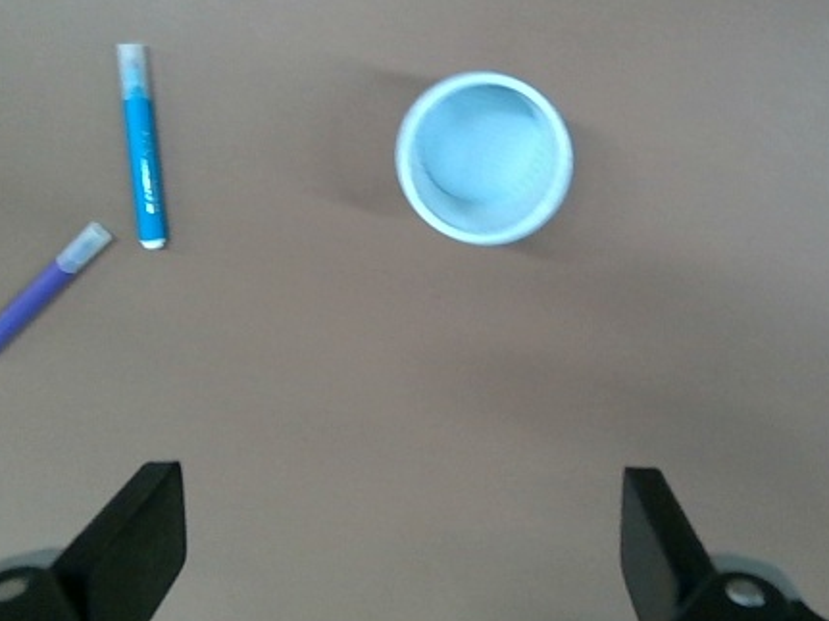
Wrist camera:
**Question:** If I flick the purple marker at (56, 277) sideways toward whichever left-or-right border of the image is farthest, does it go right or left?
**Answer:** right

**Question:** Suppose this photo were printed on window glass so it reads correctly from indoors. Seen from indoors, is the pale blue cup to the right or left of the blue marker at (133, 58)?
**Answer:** right

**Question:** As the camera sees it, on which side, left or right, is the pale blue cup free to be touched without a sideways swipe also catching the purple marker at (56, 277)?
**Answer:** right

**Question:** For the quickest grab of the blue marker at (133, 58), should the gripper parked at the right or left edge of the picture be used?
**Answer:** left

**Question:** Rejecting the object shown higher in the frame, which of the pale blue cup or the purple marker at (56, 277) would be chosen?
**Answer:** the purple marker

